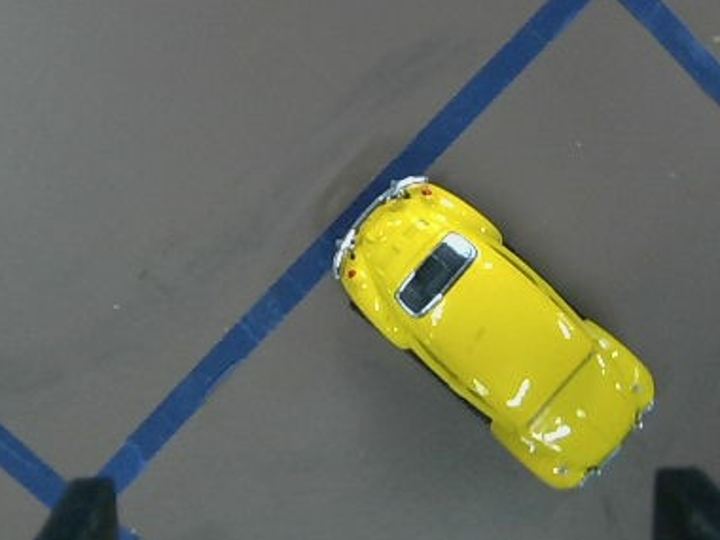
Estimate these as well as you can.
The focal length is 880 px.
(1) Guess the length of the car at pixel (421, 264). Answer in centimetres.
Solution: I'd put the car at pixel (421, 264) at 10.5cm.
(2) Set the gripper width for the car at pixel (421, 264): how wide is it in centimetres?
Solution: I'd say 4.1cm.
(3) What distance separates the car at pixel (421, 264) from the camera in centimetres?
Solution: About 24.9cm.
